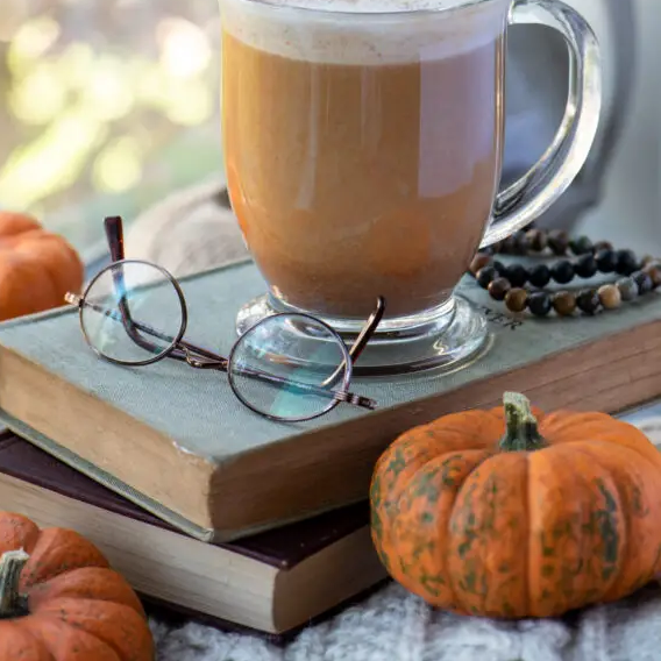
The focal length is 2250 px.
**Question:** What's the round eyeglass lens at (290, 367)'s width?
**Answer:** Approximately 3.7 cm.

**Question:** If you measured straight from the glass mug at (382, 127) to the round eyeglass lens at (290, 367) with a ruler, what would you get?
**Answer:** Just about 8.0 cm.

